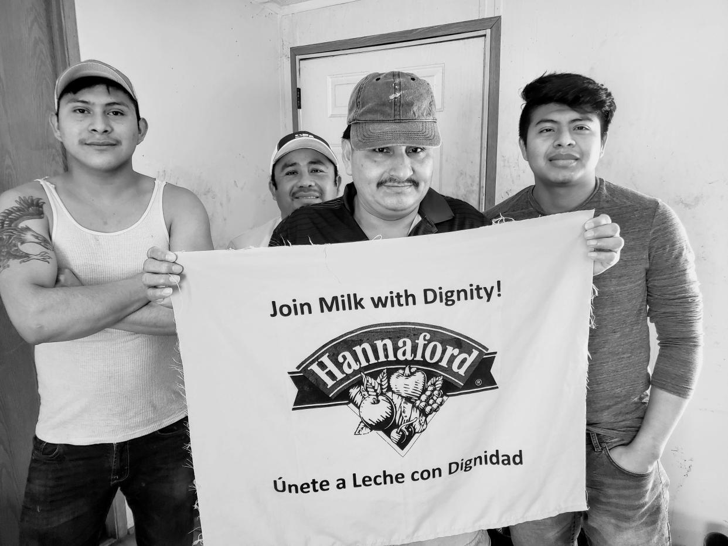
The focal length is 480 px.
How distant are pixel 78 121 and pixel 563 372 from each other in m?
1.42

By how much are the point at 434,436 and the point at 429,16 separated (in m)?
2.24

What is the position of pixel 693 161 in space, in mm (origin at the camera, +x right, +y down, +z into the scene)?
(1389, -468, 2023)

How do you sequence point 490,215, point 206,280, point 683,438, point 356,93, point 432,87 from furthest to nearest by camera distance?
point 432,87 > point 683,438 > point 490,215 > point 356,93 > point 206,280

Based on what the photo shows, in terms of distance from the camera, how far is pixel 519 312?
1188 mm

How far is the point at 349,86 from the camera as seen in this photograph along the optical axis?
9.37ft

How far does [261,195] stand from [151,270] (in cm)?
196

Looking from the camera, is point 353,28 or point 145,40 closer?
point 145,40

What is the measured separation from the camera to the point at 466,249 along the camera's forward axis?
115 cm

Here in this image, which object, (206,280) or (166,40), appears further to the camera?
(166,40)

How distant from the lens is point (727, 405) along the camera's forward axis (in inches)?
81.9

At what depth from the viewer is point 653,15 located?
2.03m

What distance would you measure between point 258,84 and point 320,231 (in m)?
1.92

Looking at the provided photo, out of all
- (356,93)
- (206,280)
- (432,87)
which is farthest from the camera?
(432,87)

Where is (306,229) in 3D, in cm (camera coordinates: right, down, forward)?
(-16, -12, 133)

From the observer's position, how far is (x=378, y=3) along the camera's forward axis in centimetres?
266

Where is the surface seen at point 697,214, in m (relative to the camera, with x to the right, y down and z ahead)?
(1.43, -0.25, 2.05)

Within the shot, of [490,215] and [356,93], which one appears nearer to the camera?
[356,93]

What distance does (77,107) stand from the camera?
4.25 feet

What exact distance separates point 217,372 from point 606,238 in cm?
99

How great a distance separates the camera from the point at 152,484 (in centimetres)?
134

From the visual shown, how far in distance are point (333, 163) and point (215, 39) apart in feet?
3.64

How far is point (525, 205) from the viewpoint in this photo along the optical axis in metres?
1.56
